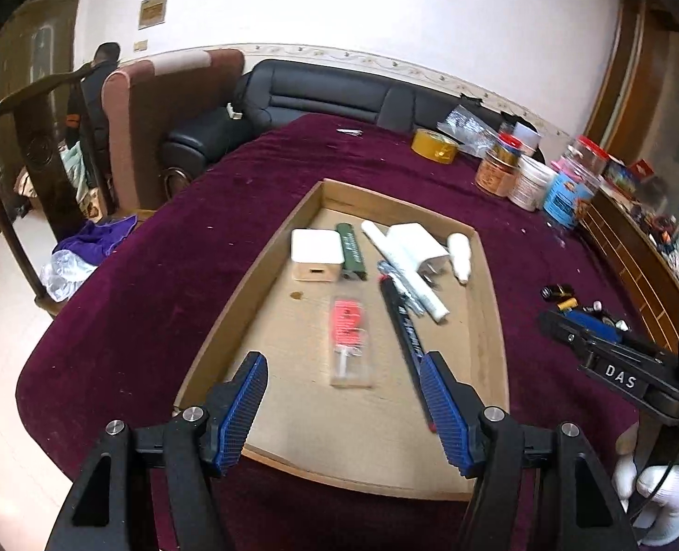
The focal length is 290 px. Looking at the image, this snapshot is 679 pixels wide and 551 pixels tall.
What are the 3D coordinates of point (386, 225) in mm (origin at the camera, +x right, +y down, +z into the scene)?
(58, -62, 346)

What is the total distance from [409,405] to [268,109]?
159.8 cm

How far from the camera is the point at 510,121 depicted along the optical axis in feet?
4.184

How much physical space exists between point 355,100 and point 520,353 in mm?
1465

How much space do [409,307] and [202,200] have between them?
27.0cm

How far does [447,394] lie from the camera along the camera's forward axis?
84 millimetres

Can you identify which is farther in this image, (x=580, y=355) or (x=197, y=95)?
(x=197, y=95)

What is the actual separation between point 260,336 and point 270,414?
0.062 metres

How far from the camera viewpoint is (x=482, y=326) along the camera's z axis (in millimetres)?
236

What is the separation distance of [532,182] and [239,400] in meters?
0.636

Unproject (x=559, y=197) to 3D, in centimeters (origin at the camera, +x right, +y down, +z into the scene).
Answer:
(46.4, -17.1, 45.5)

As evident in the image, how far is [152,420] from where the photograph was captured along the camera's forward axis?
139mm

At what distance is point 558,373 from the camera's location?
23.0cm

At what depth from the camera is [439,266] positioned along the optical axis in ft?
0.954

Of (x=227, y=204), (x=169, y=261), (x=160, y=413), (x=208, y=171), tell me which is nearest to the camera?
(x=160, y=413)

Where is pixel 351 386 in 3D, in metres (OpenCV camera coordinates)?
(0.008, 0.079, 0.191)

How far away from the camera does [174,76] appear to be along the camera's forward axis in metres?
0.899

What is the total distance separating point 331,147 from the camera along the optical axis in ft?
1.661

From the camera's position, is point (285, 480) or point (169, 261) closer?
point (285, 480)

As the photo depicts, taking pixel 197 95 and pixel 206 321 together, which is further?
pixel 197 95

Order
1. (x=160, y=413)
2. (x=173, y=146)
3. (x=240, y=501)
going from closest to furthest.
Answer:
(x=240, y=501)
(x=160, y=413)
(x=173, y=146)

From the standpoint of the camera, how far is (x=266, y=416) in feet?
0.541

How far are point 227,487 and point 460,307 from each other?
10.12 inches
